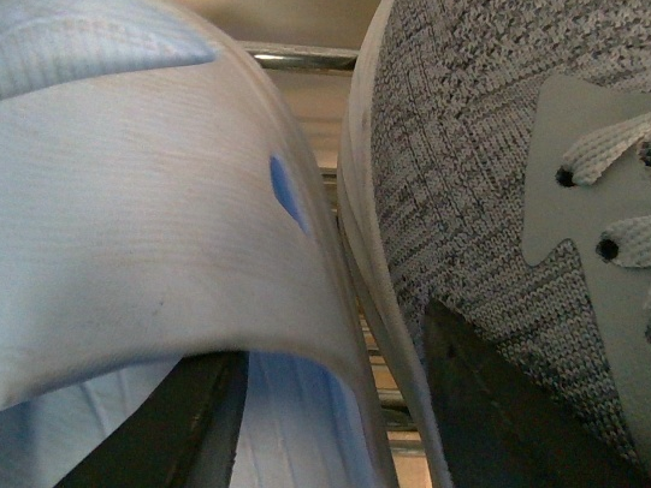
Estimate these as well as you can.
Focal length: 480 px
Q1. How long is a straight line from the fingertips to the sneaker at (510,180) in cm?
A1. Approximately 4.4 cm.

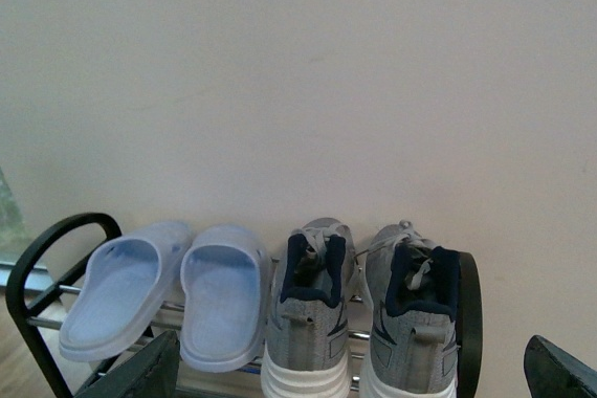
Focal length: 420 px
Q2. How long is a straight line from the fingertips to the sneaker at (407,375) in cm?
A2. Approximately 25.0 cm.

